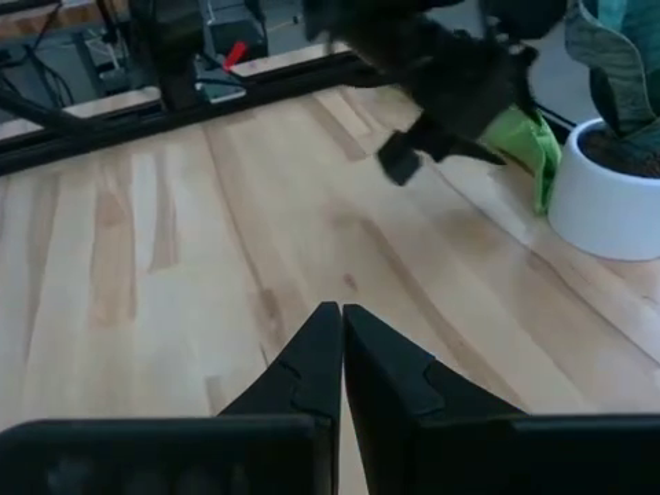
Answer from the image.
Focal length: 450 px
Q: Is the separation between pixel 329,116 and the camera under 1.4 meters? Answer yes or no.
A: Yes.
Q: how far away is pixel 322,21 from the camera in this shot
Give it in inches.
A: 12.4 inches.
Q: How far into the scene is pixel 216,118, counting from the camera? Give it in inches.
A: 24.3 inches.
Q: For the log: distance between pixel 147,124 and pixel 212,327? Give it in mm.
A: 373 millimeters.
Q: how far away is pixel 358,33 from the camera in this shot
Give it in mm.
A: 311 millimeters.
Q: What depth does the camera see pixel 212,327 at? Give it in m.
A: 0.343 meters.
